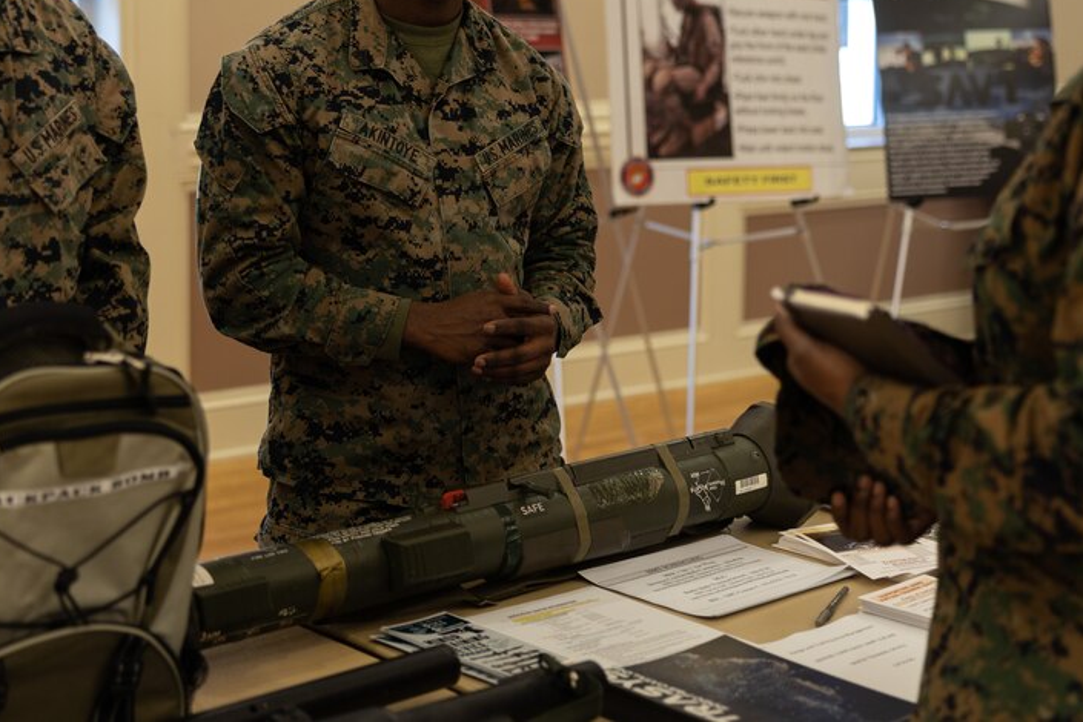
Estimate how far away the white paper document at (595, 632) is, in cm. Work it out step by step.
Edge pixels: (470, 620), (720, 634)
Real span: about 24.8 cm
Apparent span = sqrt((720 - 470)^2 + (634 - 620)^2) = 250 px
Focal length: about 1630 px
Depth = focal length * real span / apparent span = 1630 * 24.8 / 250 = 161.7 cm
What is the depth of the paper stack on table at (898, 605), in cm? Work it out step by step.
Edge pixels: (859, 602), (935, 602)
Real span: about 7.9 cm
Apparent span = 935 - 859 = 76 px
Depth = focal length * real span / apparent span = 1630 * 7.9 / 76 = 169.4 cm
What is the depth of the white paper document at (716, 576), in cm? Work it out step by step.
Edge pixels: (582, 571), (848, 576)
Real span: about 28.9 cm
Apparent span = sqrt((848 - 582)^2 + (576 - 571)^2) = 266 px
Depth = focal length * real span / apparent span = 1630 * 28.9 / 266 = 177.1 cm
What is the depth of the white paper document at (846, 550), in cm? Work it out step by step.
Edge pixels: (776, 545), (937, 559)
Real span: about 18.6 cm
Apparent span = sqrt((937 - 776)^2 + (559 - 545)^2) = 162 px
Depth = focal length * real span / apparent span = 1630 * 18.6 / 162 = 187.1 cm
